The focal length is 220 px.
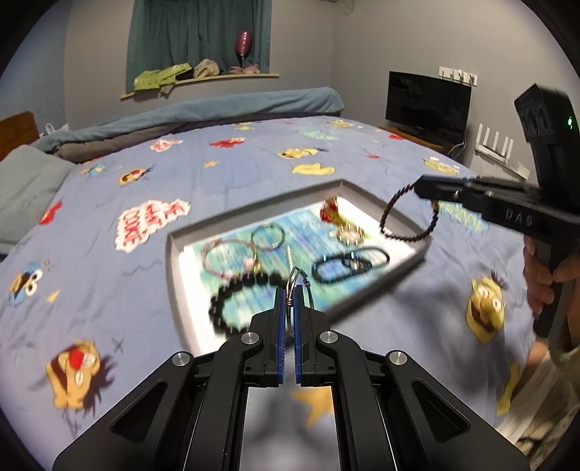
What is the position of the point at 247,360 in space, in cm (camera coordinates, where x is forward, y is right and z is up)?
(7.2, -1.5, -4.4)

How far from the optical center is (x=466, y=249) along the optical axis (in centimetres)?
27.1

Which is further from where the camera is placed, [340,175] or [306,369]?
[340,175]

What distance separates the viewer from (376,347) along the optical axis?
0.178 m

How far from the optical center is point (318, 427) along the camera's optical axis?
127 mm

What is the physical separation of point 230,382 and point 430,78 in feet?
5.915

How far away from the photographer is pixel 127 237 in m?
0.299

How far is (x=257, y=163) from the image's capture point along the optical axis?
52.8 cm

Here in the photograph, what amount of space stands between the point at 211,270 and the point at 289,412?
18.2cm

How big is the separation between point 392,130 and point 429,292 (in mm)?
1627

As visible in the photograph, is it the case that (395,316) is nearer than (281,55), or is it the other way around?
(395,316)

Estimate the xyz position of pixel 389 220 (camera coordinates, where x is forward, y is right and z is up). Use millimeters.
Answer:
(303, 145, 28)

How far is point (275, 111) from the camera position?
1057mm

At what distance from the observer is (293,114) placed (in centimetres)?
109.8

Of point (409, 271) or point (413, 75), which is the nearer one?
point (409, 271)

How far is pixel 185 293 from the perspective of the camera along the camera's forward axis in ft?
0.747

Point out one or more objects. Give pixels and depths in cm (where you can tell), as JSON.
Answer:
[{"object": "thin silver wire bangle", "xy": [290, 301]}, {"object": "big black bead bracelet", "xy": [235, 293]}, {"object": "ring", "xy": [409, 213]}, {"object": "blue cartoon sheet", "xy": [253, 163], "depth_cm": 53.3}]

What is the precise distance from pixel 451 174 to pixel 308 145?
1.514 ft
